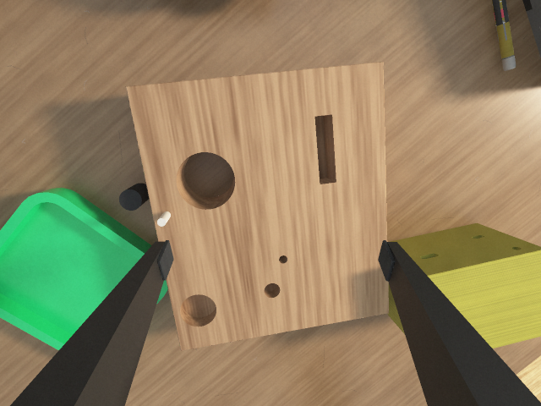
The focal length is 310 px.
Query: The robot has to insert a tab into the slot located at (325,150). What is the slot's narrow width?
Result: 0.5 in
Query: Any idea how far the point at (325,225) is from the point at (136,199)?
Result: 5.6 in
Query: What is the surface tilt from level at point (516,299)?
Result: 0 deg
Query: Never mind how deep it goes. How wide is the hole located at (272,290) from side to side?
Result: 0.5 in
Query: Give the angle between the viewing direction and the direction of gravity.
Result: 15 deg
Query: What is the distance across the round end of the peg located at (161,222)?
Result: 0.2 in
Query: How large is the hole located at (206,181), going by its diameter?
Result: 1.6 in
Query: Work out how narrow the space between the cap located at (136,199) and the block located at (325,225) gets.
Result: 0.3 in
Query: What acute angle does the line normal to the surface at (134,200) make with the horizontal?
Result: 90 deg
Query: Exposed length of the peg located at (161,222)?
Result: 0.7 in
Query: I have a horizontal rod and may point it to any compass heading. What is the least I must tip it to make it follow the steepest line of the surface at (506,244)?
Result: 90 deg
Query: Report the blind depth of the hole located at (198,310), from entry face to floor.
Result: 0.5 in
